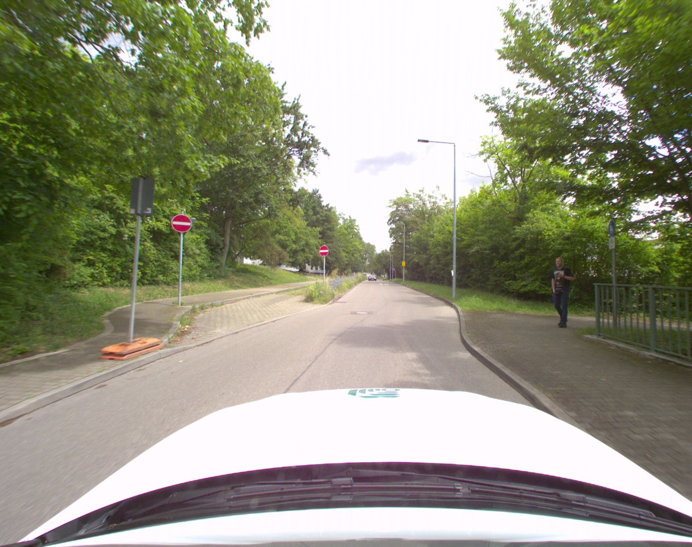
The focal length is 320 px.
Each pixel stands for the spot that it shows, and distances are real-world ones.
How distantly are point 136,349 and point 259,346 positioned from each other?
2.03 m

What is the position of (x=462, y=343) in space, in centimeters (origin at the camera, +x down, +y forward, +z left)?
(144, 651, -244)

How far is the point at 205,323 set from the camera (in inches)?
364

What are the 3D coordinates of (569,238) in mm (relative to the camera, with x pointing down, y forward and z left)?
(-1370, 12313, -9077)

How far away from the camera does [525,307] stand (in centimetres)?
1168

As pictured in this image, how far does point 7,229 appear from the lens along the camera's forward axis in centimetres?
588

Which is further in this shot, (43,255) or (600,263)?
(600,263)

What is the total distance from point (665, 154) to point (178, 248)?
56.8 feet

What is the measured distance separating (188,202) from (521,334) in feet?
26.2

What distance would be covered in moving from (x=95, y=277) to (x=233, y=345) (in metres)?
8.28

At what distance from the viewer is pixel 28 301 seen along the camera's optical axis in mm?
5756

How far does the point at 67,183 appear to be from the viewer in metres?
6.46

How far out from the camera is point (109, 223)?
430 inches

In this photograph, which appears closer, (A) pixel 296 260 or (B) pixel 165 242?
(B) pixel 165 242

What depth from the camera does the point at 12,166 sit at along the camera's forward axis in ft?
18.7

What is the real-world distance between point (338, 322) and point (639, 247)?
11.5m

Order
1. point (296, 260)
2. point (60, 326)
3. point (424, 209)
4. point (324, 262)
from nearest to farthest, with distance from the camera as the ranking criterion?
point (60, 326) → point (424, 209) → point (296, 260) → point (324, 262)

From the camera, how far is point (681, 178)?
4.85 meters

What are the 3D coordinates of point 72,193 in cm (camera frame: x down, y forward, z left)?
(-153, 662, 525)

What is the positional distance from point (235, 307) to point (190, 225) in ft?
11.1

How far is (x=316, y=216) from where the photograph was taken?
70186mm

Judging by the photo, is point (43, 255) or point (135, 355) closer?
point (135, 355)

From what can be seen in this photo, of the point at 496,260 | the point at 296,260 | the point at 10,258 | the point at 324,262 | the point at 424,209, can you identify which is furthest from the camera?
the point at 324,262
